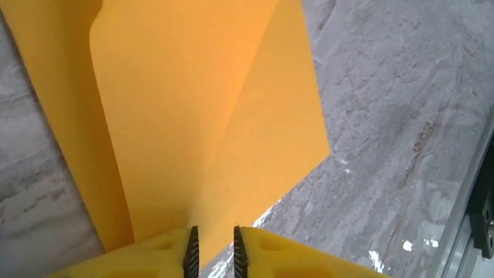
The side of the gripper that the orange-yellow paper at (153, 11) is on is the left.
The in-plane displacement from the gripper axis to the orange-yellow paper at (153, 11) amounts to 1.4 cm to the left and 5.8 cm up.
